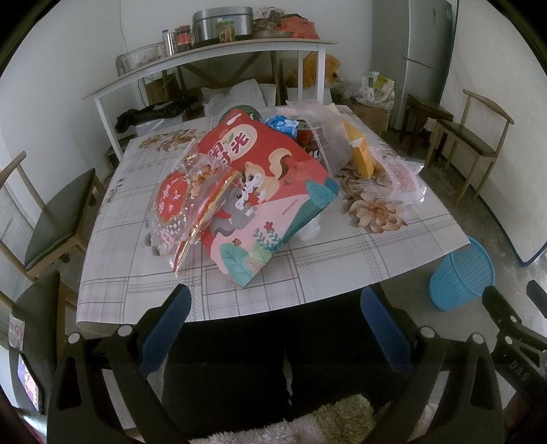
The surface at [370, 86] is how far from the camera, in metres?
1.517
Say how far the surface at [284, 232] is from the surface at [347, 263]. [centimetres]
8.3
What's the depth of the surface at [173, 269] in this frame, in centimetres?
21.8
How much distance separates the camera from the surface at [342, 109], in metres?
0.565
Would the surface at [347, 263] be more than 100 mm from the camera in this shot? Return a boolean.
true
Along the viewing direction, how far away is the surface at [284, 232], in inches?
7.1
